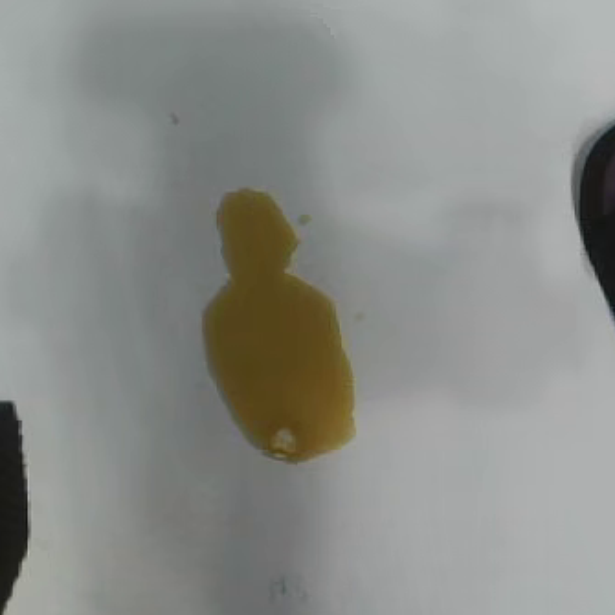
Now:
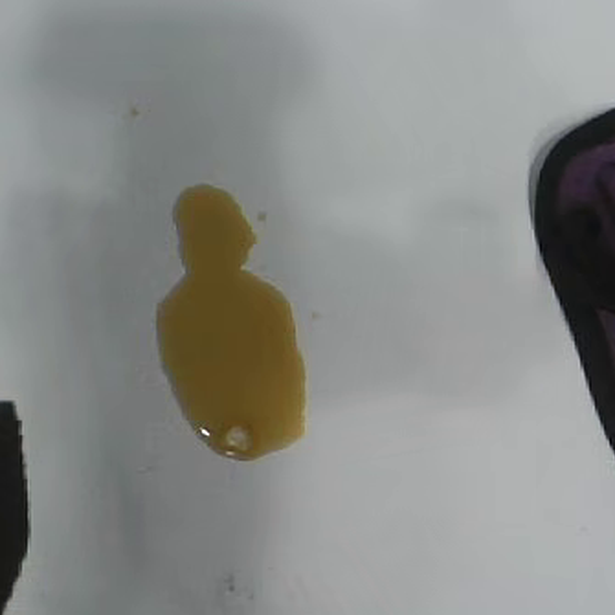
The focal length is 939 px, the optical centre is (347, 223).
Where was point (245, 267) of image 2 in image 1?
[288, 270]
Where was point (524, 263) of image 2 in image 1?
[569, 260]
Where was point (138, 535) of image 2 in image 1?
[189, 538]
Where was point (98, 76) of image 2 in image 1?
[136, 83]
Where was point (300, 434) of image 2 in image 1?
[349, 435]
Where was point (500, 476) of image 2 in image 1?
[550, 475]
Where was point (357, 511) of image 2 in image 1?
[406, 512]
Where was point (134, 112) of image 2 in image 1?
[174, 119]
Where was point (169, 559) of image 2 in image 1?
[221, 561]
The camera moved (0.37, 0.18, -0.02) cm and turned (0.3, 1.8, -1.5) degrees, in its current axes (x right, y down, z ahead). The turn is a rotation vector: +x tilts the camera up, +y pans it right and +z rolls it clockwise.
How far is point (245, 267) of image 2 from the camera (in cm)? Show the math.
In image 1: (288, 270)
Lens distortion: small
Corrected for the turn = (288, 270) rotated by (-0.3, -1.8, 1.5) degrees = (257, 273)
Disparity in x = 257 − 245 = 12 px
Pixels from centre = 257 − 347 = -90 px
Depth = (focal length × move right − pixels from centre × move ahead) ÷ disparity = (939 × 0.37 − (-90) × (-0.02)) ÷ 12 = (347.43 − 1.8) ÷ 12 = 345.63 ÷ 12 = 28.8 cm
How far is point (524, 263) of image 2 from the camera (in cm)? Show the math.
In image 1: (569, 260)
Lens distortion: small
Corrected for the turn = (569, 260) rotated by (-0.3, -1.8, 1.5) degrees = (537, 270)
Disparity in x = 537 − 524 = 13 px
Pixels from centre = 537 − 347 = 190 px
Depth = (focal length × move right − pixels from centre × move ahead) ÷ disparity = (939 × 0.37 − 190 × (-0.02)) ÷ 13 = (347.43 − (-3.8)) ÷ 13 = 351.23 ÷ 13 = 27.0 cm
